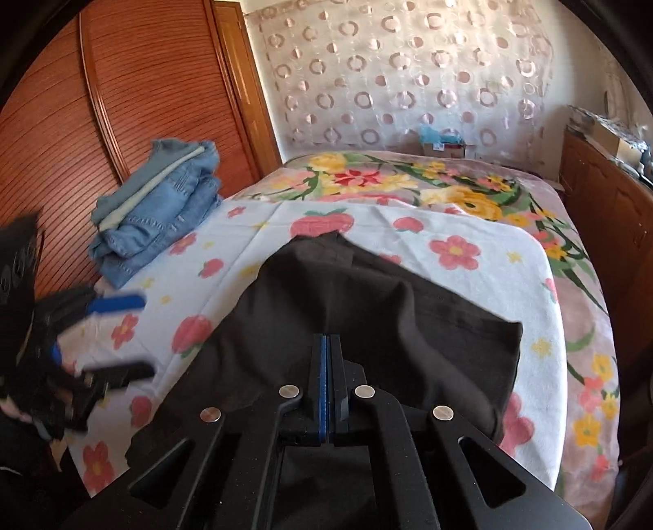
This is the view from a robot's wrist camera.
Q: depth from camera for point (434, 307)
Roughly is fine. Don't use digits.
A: Eighteen centimetres.
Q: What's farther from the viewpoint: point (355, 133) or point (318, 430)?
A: Point (355, 133).
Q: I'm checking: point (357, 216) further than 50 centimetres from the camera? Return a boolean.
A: False
